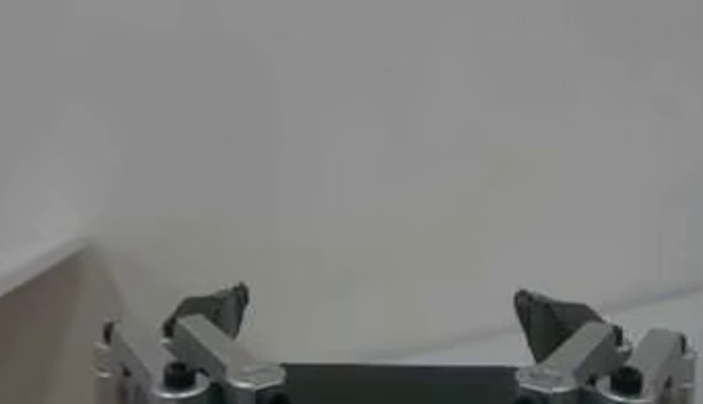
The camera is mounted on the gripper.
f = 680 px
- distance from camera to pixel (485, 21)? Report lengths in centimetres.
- Its depth is about 66.9cm.
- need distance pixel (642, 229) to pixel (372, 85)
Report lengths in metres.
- It's about 0.316m.
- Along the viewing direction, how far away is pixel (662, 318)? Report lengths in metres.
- Roughly 0.665m from the viewpoint.
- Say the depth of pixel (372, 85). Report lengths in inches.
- It's 27.3in away.
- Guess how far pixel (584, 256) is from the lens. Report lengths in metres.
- Close to 0.713m.
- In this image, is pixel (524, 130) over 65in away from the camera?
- Nope
